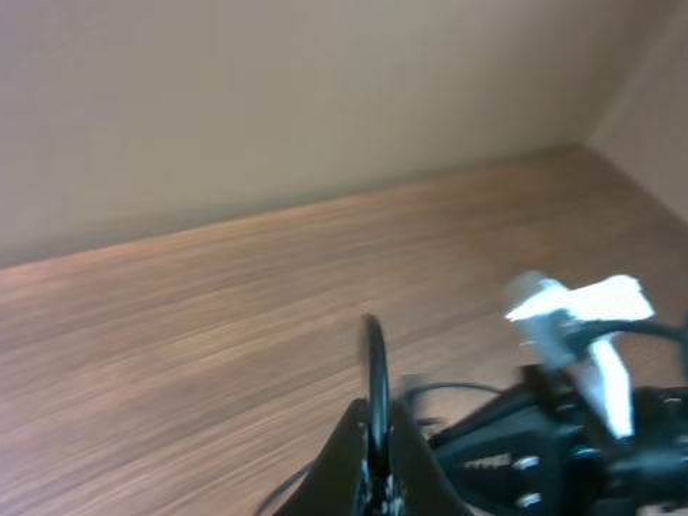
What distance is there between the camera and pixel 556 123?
2.600 feet

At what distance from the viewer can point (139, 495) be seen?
1.173ft

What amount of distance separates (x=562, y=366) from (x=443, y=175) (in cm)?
53.5

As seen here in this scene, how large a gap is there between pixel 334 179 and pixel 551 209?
348 mm

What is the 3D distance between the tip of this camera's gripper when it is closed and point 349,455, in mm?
27

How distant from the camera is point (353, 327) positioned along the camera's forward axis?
49.1 centimetres

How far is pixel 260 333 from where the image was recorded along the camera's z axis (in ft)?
1.539

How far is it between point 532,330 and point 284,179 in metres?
0.424

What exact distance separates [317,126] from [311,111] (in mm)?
25

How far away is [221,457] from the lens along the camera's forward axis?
384 millimetres

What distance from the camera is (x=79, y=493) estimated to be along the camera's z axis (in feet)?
1.156

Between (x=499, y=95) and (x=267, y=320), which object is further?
(x=499, y=95)

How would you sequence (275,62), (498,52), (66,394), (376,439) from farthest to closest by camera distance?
(498,52)
(275,62)
(66,394)
(376,439)

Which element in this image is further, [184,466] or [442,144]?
[442,144]

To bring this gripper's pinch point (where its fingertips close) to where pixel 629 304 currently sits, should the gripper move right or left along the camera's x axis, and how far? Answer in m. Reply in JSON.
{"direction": "right", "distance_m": 0.122}

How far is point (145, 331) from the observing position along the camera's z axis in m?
0.450

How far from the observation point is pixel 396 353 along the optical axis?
18.86 inches

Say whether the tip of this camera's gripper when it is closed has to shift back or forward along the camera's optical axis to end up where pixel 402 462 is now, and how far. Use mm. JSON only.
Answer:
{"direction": "back", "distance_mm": 28}

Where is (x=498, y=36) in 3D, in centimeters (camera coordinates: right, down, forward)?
(19.7, -28.3, 57.6)

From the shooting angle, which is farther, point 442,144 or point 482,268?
point 442,144

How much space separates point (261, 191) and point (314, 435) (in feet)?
0.986

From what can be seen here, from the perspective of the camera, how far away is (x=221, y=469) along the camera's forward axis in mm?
378

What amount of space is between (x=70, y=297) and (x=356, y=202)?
0.341 metres

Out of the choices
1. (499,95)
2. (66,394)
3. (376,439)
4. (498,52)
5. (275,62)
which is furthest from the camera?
(499,95)

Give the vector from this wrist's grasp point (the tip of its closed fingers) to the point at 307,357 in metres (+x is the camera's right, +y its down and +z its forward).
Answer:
(-0.042, 0.063, 0.364)

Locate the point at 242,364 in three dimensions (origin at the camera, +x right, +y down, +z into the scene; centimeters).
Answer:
(-9.3, 10.0, 44.3)

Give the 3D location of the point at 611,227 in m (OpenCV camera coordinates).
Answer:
(0.427, -0.049, 0.706)
